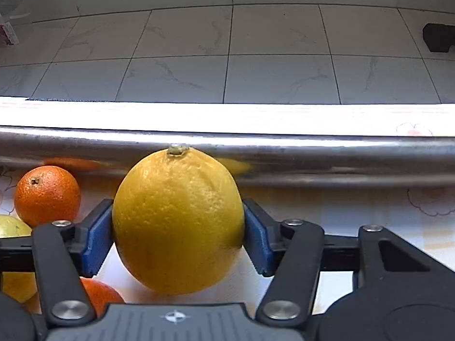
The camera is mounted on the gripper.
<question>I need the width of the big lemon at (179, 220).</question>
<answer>2 inches</answer>
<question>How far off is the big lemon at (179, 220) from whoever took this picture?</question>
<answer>4 inches</answer>
